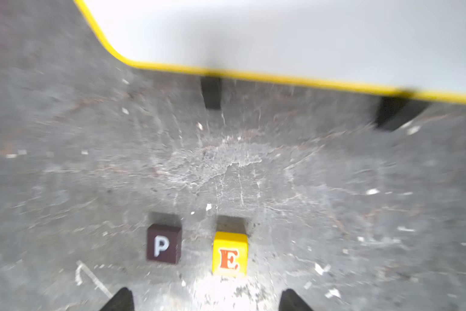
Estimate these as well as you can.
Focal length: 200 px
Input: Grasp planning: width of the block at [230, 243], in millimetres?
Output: It's about 29 millimetres across.
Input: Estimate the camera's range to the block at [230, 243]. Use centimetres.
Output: Estimated at 17.2 centimetres.
